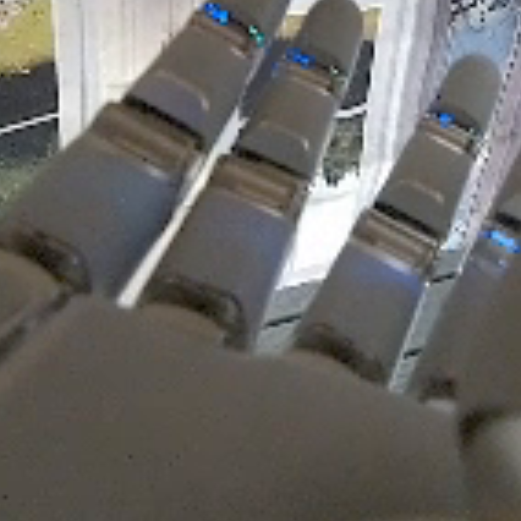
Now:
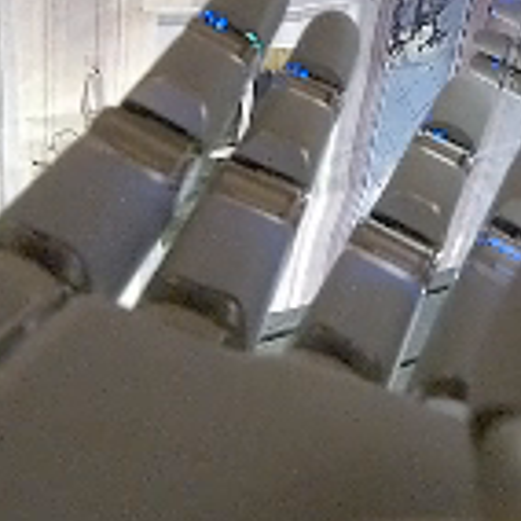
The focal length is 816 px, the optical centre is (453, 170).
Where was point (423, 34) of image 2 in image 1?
out of view
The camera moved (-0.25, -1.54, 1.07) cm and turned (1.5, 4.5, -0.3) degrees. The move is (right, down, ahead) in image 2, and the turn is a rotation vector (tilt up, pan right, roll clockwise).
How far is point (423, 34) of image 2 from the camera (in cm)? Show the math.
Match in image 1: out of view, so can't triangulate
Depth by eye ≈ 101.1 cm
